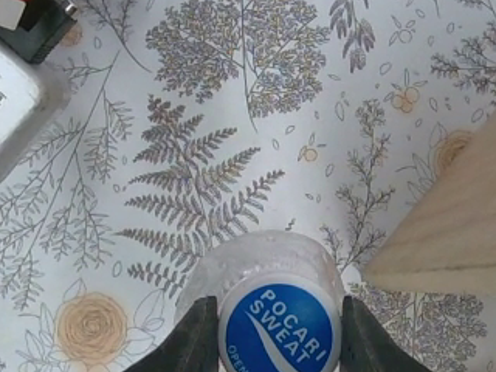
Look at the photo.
Determine how far the end effector tips are from the blue cap.
Measured from the fingertips, the blue cap is 1.8cm away.
camera to the bottle at pixel (276,282) distance pls
From the viewpoint of this photo, the bottle at pixel (276,282) is 13.1cm away.
